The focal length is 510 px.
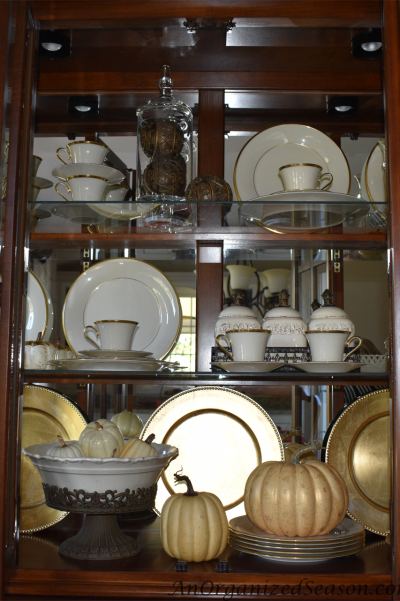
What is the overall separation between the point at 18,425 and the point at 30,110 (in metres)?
0.55

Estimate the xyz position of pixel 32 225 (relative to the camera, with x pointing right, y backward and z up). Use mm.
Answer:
(-345, -1051, 153)

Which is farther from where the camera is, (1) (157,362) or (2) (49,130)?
(2) (49,130)

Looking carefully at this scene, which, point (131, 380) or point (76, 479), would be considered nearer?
point (76, 479)

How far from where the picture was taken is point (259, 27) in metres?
1.07

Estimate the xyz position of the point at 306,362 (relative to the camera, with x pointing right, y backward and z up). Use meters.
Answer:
(0.21, -1.02, -0.12)

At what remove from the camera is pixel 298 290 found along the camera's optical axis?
4.00 ft

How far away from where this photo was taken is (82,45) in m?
1.15

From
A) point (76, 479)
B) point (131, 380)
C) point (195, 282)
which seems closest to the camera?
point (76, 479)

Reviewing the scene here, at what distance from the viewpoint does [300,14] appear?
95 centimetres

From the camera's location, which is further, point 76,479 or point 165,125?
point 165,125

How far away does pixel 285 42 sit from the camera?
44.6 inches

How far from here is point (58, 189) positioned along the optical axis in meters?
1.21

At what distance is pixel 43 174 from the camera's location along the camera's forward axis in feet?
4.10

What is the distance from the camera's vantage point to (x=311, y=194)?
3.31 ft

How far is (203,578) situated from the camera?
32.5 inches

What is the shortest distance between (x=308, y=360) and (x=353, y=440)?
0.70 feet

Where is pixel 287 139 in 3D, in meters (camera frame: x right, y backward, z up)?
(0.21, -1.24, 0.39)

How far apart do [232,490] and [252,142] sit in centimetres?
80

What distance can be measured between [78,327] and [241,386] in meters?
0.40

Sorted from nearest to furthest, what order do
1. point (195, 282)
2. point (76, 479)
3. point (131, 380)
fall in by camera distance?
1. point (76, 479)
2. point (131, 380)
3. point (195, 282)

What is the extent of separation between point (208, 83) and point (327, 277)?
55 centimetres

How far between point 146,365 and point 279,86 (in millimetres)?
728
